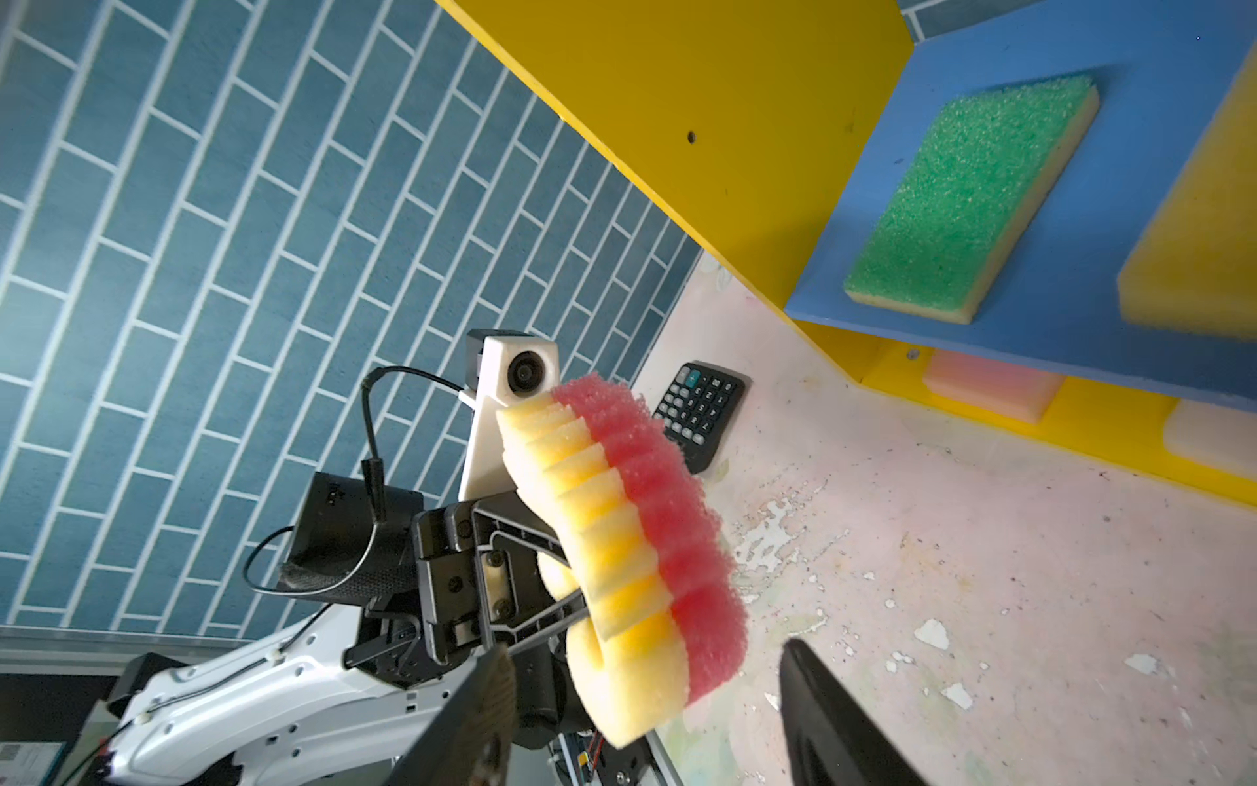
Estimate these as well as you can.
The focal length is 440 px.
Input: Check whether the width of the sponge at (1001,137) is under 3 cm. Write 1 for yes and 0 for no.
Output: 0
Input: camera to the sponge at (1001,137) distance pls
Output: about 22.8 cm
